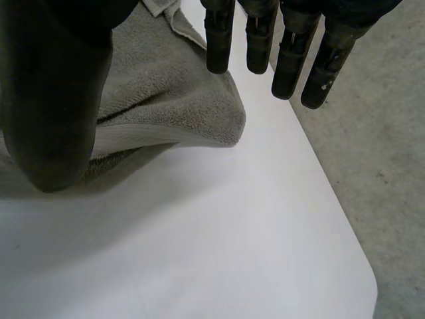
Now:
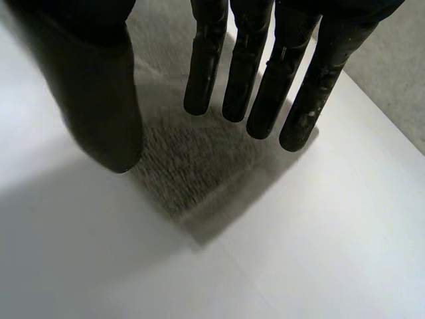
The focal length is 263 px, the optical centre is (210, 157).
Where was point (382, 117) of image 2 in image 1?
[328, 192]
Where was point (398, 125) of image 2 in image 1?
[341, 201]
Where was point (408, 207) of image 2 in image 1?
[313, 277]
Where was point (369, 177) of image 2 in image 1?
[288, 247]
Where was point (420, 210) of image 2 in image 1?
[323, 281]
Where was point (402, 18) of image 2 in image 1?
[361, 118]
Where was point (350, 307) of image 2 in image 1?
out of view
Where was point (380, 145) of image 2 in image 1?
[313, 218]
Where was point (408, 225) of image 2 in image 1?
[306, 292]
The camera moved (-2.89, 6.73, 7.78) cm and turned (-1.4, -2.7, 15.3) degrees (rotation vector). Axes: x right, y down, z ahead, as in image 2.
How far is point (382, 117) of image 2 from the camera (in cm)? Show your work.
Match in image 1: (328, 192)
Lens distortion: small
With the camera's turn undone = (328, 192) rotated by (1.4, 2.7, -15.3) degrees = (347, 152)
Disparity in x = 347 − 382 = -35 px
Pixels from centre = 347 − 210 = 137 px
Depth = (focal length × move right − pixels from centre × move ahead) ÷ disparity = (263 × (-2.89) − 137 × 7.78) ÷ (-35) = (-760.07 − 1065.86) ÷ (-35) = -1825.93 ÷ (-35) = 52.2 cm
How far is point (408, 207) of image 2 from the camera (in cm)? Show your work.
Match in image 1: (313, 277)
Lens distortion: small
With the camera's turn undone = (313, 277) rotated by (1.4, 2.7, -15.3) degrees = (354, 239)
Disparity in x = 354 − 408 = -54 px
Pixels from centre = 354 − 210 = 144 px
Depth = (focal length × move right − pixels from centre × move ahead) ÷ disparity = (263 × (-2.89) − 144 × 7.78) ÷ (-54) = (-760.07 − 1120.32) ÷ (-54) = -1880.39 ÷ (-54) = 34.8 cm
